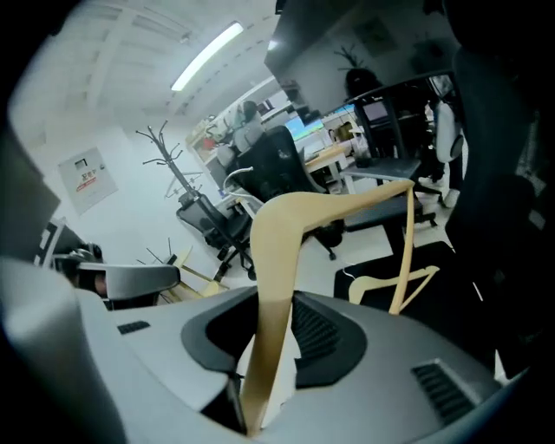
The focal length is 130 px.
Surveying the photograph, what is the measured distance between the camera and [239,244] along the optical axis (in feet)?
5.711

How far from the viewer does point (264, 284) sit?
0.099 m

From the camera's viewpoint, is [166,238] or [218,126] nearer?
[218,126]

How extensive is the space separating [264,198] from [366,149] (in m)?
0.817

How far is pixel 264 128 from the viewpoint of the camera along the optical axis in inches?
24.84

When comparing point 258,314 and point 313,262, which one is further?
point 313,262

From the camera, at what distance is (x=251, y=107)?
1.870ft

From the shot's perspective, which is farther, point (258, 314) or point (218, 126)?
point (218, 126)

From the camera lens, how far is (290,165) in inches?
31.01

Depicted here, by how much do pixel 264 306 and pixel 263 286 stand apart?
0.056 feet

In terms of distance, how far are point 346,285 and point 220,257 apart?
1.752 metres

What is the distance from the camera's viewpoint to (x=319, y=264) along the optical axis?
3.549 feet

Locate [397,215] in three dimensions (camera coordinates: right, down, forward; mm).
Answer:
(337, -15, 291)

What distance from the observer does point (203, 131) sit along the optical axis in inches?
69.11

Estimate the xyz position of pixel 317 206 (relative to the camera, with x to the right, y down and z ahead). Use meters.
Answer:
(0.038, -0.013, 0.120)

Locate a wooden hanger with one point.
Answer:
(278, 233)

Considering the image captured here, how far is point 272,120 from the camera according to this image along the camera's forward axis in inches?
52.20

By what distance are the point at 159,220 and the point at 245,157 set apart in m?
1.224
